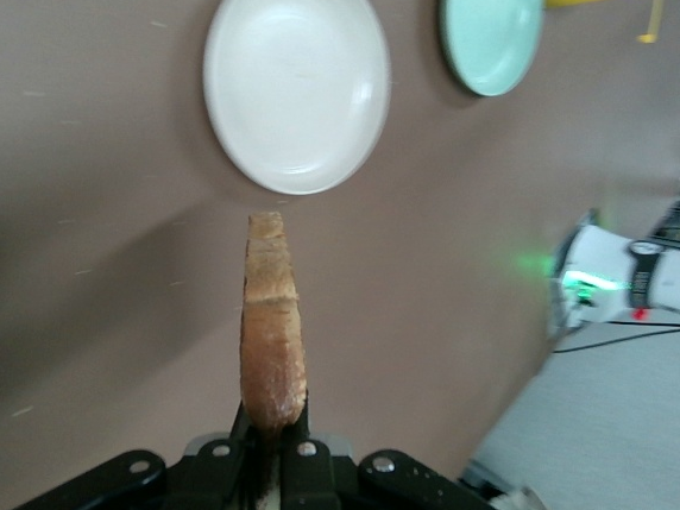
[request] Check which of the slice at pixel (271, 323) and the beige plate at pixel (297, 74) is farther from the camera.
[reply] the beige plate
